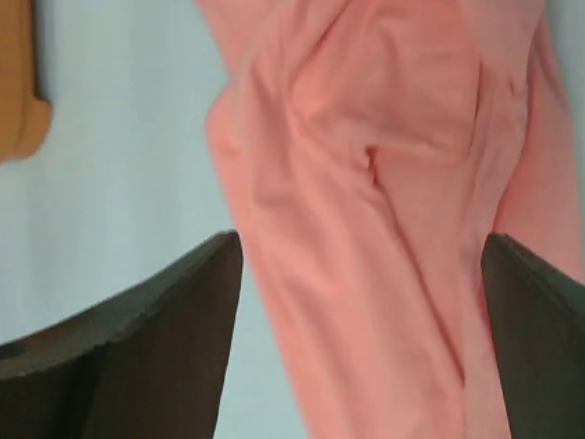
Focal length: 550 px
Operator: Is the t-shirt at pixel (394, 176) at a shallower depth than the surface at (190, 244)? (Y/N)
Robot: Y
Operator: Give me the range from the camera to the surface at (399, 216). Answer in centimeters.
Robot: Roughly 32.6 centimeters
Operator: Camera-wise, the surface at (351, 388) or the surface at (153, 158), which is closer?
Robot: The surface at (351, 388)
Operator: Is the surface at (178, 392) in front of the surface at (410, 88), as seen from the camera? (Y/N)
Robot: Y
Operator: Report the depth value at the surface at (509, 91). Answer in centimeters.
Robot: Roughly 28.4 centimeters
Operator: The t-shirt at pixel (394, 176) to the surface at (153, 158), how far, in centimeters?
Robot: Roughly 21.9 centimeters
